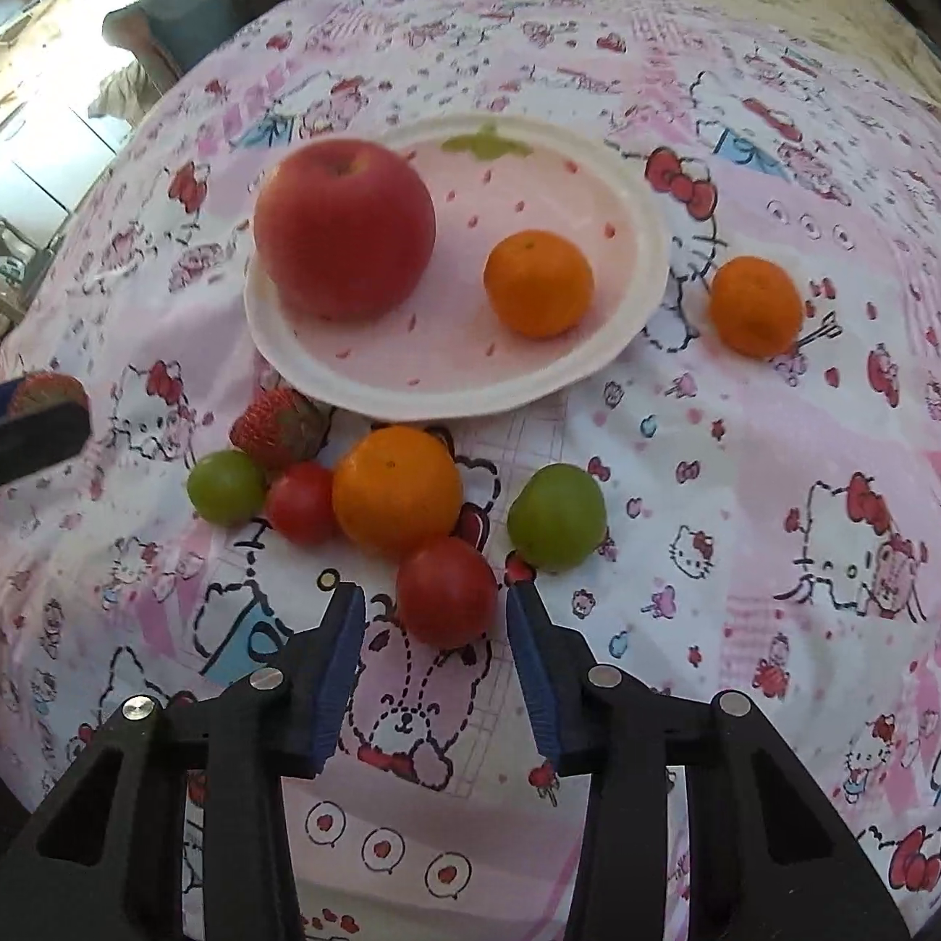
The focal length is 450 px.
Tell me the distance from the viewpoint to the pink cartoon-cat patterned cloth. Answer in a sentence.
From the lens, the pink cartoon-cat patterned cloth is about 0.127 meters away.

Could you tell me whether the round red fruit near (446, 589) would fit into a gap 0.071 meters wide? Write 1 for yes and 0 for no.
1

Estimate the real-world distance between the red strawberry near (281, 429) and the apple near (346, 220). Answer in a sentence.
Taking depth into account, the red strawberry near (281, 429) and the apple near (346, 220) are 0.083 meters apart.

